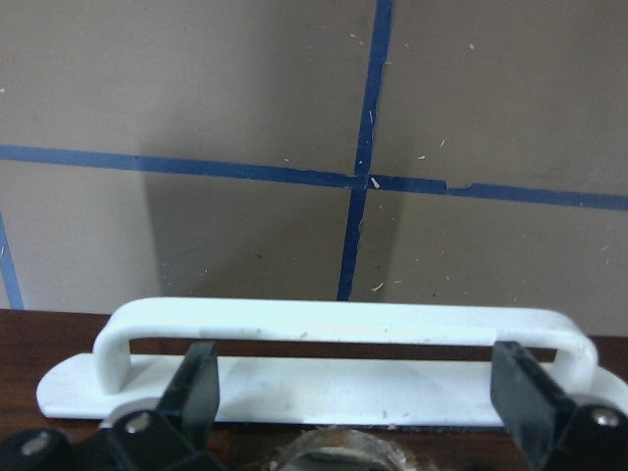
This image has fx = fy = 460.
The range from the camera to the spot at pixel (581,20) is 246 mm.
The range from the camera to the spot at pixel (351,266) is 317 mm.
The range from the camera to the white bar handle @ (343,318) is 143 mm.
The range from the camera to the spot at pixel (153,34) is 252 mm.
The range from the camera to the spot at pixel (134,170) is 288 mm.
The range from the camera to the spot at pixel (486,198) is 293 mm.
